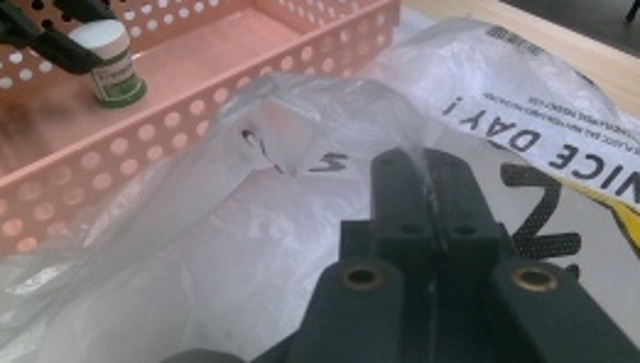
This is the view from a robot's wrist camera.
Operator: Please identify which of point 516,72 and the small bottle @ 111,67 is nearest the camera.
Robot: point 516,72
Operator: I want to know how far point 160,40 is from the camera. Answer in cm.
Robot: About 47.9 cm from the camera.
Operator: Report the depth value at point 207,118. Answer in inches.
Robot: 12.0 in.
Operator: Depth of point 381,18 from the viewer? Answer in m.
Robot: 0.344 m or so.
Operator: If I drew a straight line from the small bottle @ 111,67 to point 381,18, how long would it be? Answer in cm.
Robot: They're about 20.1 cm apart.
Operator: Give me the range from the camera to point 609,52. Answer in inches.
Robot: It's 16.8 in away.
